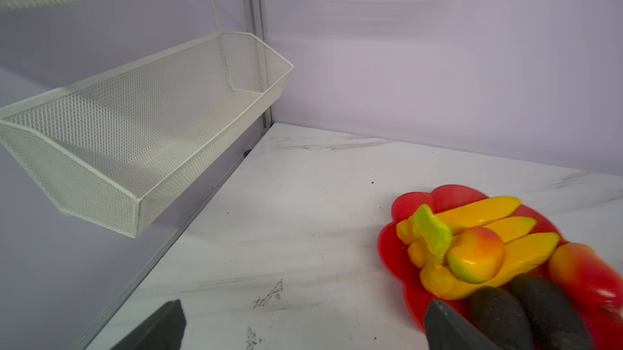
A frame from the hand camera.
To aim directly at the avocado seen at (563, 340), the end effector must shift, in its own camera frame, down.
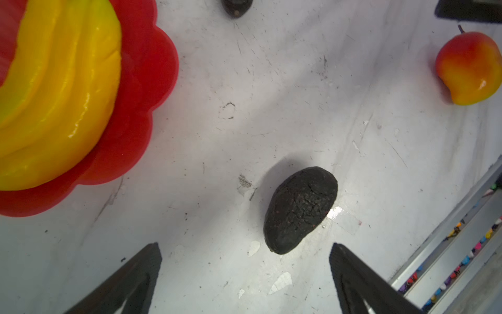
To aim directly at the red scalloped fruit bowl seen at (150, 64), the end effector must shift, in its own camera frame, up.
